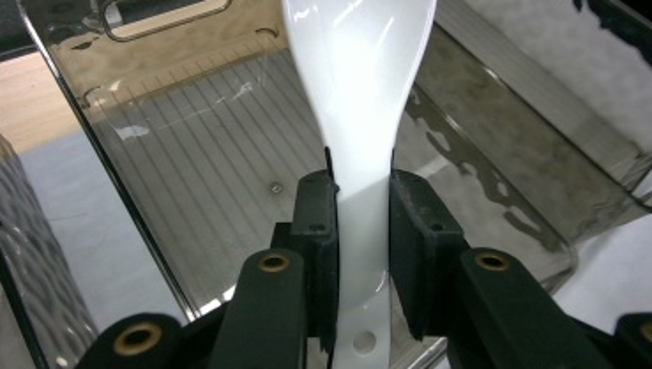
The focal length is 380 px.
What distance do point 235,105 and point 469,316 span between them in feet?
0.775

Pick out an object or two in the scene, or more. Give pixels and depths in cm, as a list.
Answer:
- spoon (356, 69): 8.7 cm

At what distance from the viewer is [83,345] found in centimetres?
16.5

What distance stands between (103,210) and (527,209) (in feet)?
0.873

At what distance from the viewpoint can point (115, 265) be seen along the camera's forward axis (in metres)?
0.209

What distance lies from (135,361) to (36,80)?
280 millimetres

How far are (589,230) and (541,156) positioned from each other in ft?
0.179

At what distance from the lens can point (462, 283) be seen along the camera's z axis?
6.5 centimetres

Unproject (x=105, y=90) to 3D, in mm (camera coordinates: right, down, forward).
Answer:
(-145, -61, 249)

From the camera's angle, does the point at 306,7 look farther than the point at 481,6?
No

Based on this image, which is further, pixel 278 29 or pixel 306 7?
pixel 278 29

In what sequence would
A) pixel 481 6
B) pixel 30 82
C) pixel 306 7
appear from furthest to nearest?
pixel 481 6 → pixel 30 82 → pixel 306 7

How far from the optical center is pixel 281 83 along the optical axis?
28.4 cm

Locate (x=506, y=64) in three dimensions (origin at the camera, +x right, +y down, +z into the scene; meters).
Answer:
(0.162, -0.108, 0.339)

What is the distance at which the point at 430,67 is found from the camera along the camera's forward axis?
0.248 meters

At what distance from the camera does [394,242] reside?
0.085 meters

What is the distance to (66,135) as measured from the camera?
0.238m

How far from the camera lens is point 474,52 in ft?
1.117
